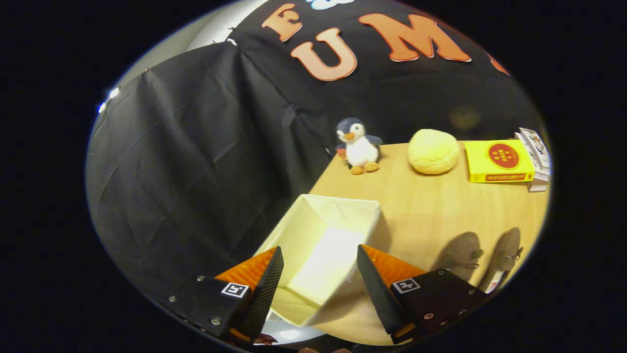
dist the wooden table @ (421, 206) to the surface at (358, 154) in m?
Approximately 0.315 metres
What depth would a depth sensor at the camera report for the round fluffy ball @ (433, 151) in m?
Approximately 0.352 metres
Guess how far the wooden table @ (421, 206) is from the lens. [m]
Approximately 0.348 metres
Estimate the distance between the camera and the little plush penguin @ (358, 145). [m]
Approximately 0.562 metres
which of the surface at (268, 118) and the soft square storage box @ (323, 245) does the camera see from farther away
The surface at (268, 118)
